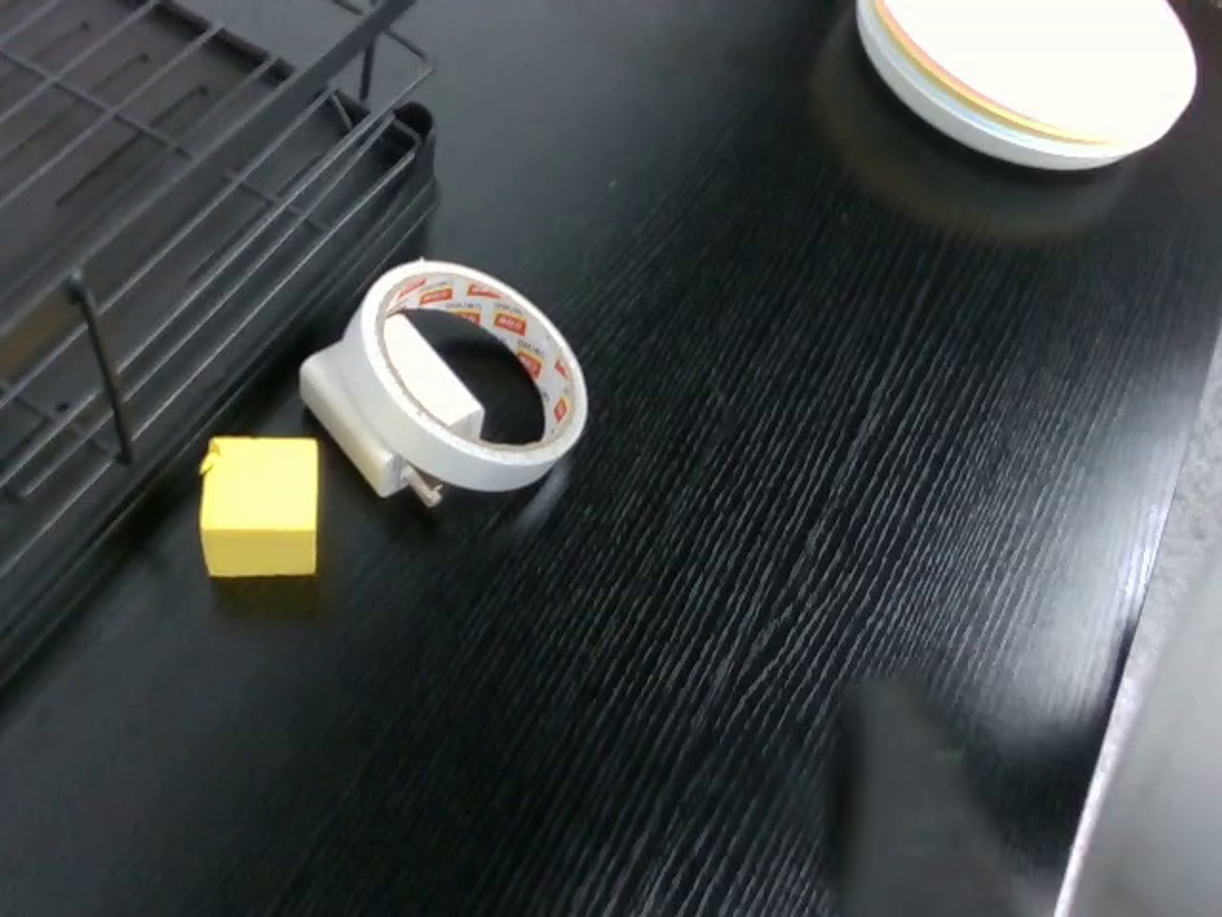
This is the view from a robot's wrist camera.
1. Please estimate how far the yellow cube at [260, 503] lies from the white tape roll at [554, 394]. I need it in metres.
My estimate is 0.126 metres.
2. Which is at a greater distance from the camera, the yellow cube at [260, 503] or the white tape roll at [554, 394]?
Probably the white tape roll.
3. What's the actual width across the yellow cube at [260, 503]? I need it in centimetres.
That'd be about 3.7 centimetres.
